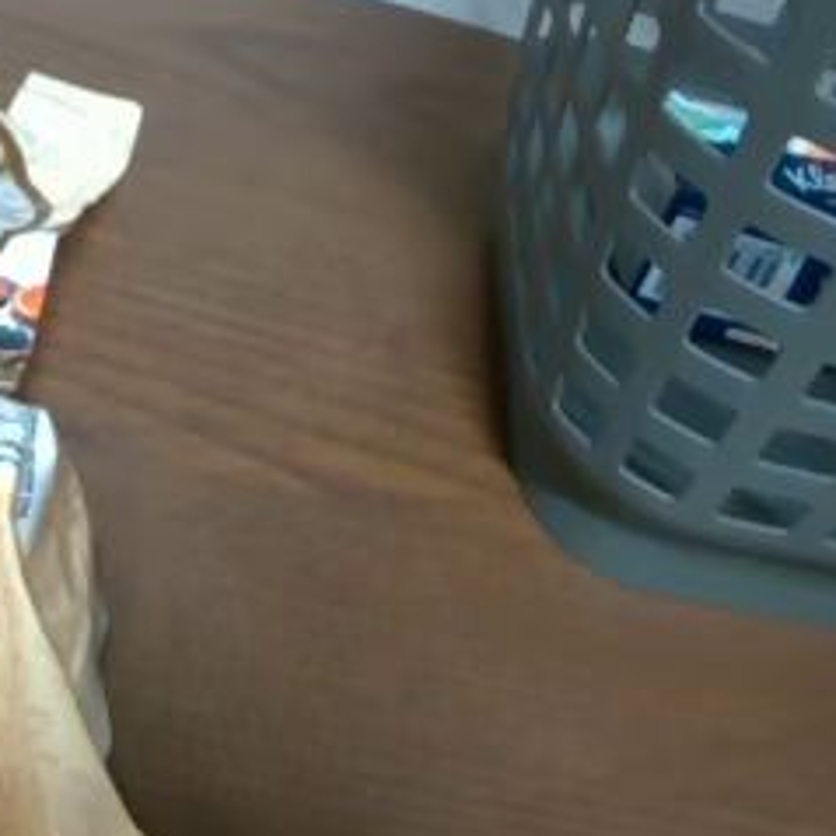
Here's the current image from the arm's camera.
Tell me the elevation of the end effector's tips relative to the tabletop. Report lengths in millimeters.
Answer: about 151 mm
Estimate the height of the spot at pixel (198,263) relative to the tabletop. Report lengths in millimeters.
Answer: about 0 mm
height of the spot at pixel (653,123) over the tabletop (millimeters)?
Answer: about 133 mm
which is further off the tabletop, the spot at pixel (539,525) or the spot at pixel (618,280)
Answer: the spot at pixel (618,280)
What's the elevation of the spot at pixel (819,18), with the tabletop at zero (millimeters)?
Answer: about 174 mm
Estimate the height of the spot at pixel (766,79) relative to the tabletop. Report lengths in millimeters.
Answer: about 159 mm
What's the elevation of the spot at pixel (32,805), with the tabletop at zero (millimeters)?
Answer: about 48 mm
